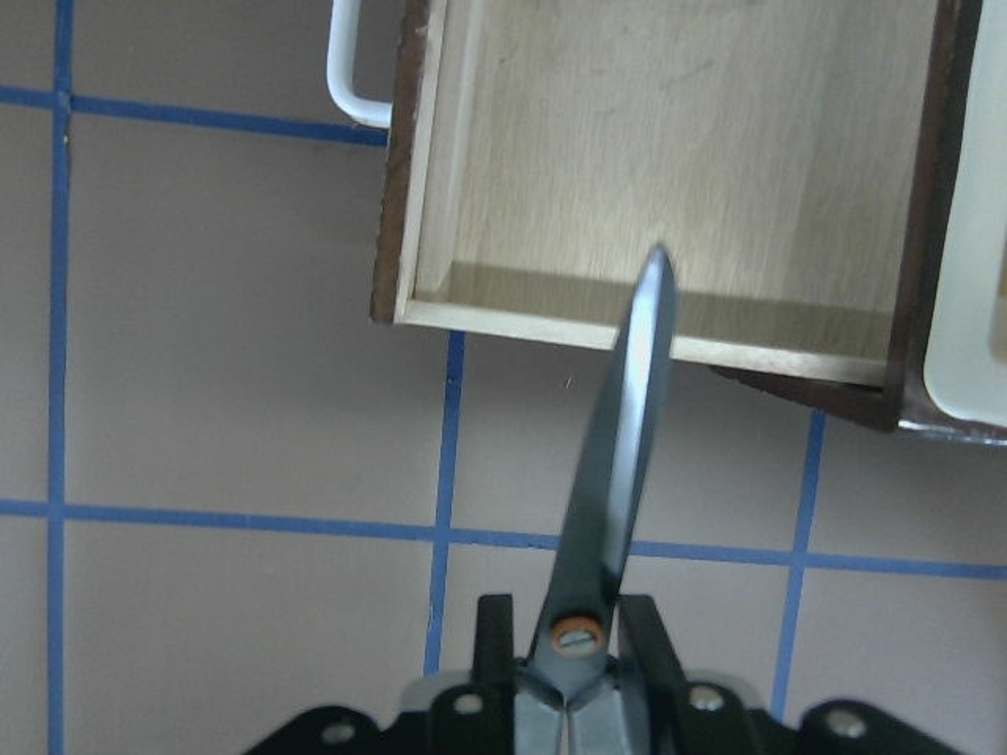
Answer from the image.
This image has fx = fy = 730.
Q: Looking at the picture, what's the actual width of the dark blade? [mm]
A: 12 mm
